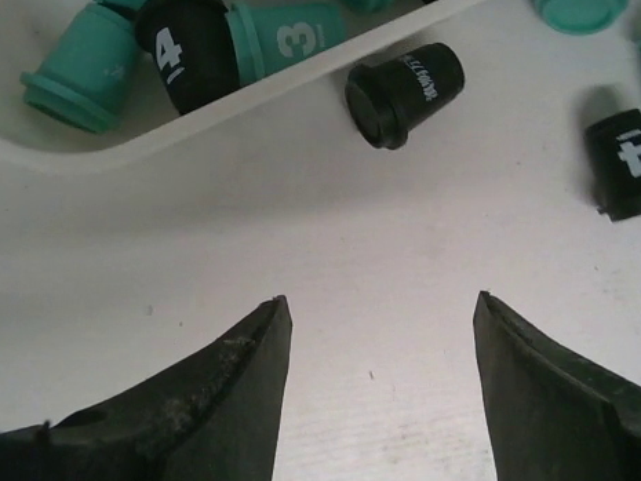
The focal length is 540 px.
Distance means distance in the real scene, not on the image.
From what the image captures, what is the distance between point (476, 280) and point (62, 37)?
0.194 m

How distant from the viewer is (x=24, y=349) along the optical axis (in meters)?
0.235

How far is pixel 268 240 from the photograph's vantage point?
0.775ft

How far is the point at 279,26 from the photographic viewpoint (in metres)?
0.199

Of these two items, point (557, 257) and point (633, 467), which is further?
point (557, 257)

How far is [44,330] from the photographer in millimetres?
235

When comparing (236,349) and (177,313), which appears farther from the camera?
(177,313)

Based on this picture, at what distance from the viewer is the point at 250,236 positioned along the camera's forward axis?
9.28 inches

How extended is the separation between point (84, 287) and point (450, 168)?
0.166 metres

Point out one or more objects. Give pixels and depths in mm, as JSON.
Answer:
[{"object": "black capsule", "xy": [405, 94], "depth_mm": 204}]

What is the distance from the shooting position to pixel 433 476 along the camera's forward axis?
0.803 ft

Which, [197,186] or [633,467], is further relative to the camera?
[197,186]

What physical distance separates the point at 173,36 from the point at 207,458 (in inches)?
6.31

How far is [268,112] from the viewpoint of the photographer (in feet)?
0.764

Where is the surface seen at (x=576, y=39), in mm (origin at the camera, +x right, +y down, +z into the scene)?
(117, -92, 236)

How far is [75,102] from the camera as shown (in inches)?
7.74

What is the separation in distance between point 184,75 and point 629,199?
0.596 ft

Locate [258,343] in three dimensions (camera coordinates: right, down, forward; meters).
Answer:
(-0.013, 0.021, 0.112)
